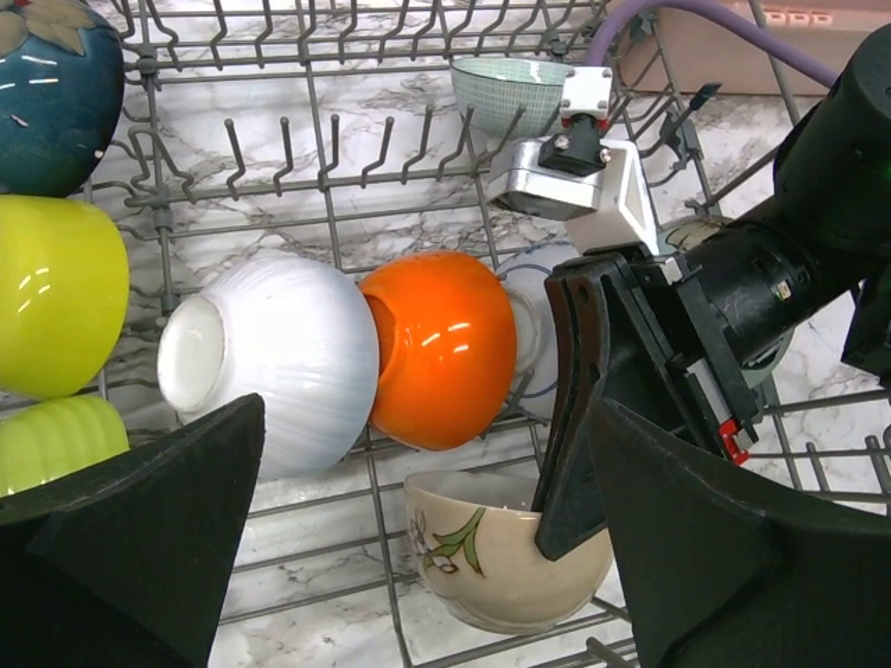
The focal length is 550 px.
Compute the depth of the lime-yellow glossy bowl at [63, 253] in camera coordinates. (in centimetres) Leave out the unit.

26.0

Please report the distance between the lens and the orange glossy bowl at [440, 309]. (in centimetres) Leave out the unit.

27.7

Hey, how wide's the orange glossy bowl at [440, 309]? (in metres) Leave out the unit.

0.071

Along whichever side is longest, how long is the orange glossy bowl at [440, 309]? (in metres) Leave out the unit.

0.107

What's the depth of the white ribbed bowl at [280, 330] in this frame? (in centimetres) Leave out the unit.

24.5

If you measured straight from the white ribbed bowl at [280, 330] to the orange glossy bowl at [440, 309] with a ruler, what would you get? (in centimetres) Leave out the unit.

7.9

